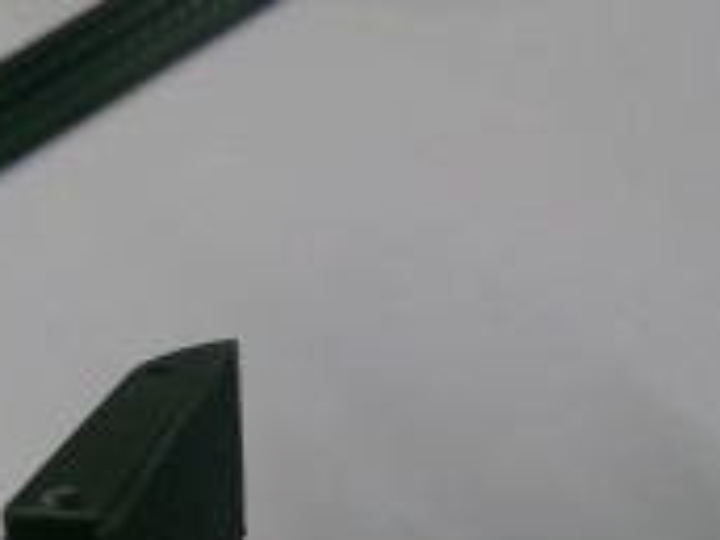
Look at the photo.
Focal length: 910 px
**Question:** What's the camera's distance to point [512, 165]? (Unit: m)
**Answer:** That's 0.191 m.

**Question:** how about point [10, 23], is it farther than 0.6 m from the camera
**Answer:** No

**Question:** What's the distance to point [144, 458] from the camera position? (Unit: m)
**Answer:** Depth: 0.075 m.

